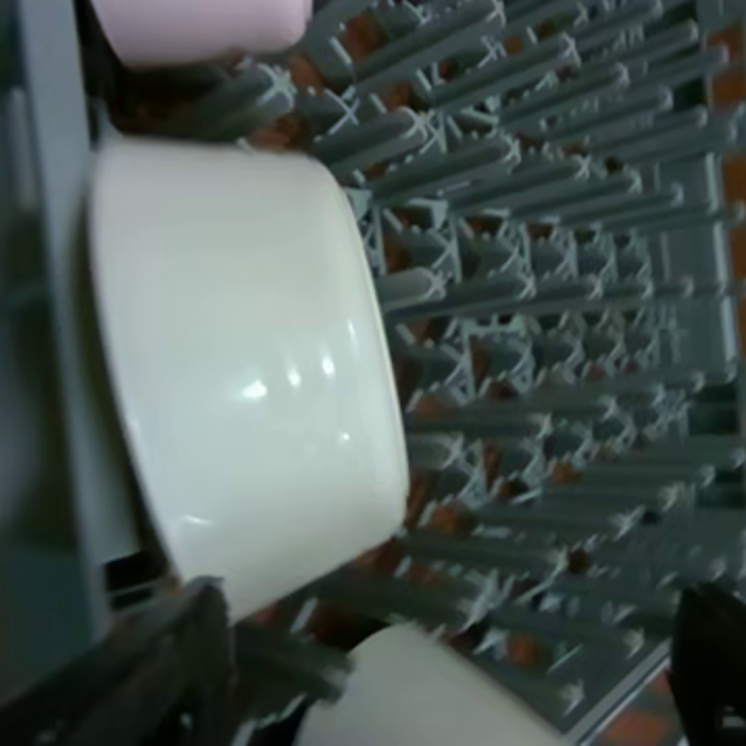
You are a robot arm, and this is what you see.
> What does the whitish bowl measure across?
Around 2.3 inches.
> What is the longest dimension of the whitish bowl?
Around 4.0 inches.
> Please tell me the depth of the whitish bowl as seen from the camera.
Around 5.3 inches.
